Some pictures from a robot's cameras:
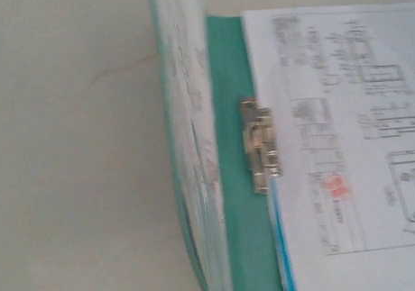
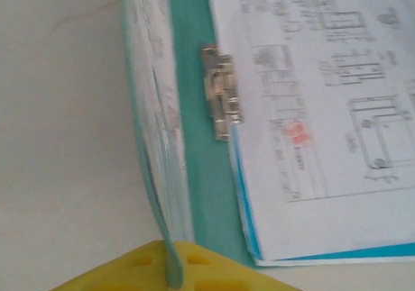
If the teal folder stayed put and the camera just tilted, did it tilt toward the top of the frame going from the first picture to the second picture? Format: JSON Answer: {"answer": "no"}
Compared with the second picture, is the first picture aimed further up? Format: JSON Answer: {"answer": "yes"}
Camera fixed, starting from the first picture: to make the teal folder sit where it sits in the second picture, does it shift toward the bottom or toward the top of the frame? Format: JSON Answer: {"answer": "toward the top"}
